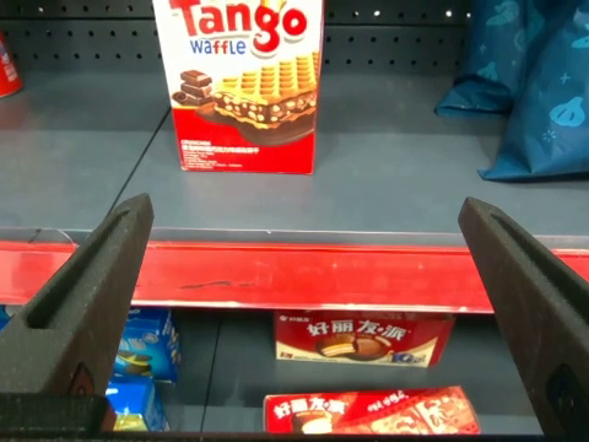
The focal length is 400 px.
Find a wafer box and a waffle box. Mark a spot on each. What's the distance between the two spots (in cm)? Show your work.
Wafer box: at (431, 410), depth ≈ 50.1 cm
Waffle box: at (389, 338), depth ≈ 62.3 cm
Difference in the image plane ≈ 5.9 cm
Depth difference = 62.3 − 50.1 = 12.2 cm
Total distance = √(difference in the image plane² + depth difference²) = √(5.9² + 12.2²) = 13.6 cm
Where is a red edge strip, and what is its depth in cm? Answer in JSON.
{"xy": [239, 275], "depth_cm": 26.8}
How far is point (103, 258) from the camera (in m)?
0.094
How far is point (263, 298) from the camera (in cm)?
27.3
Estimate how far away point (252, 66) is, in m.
0.270
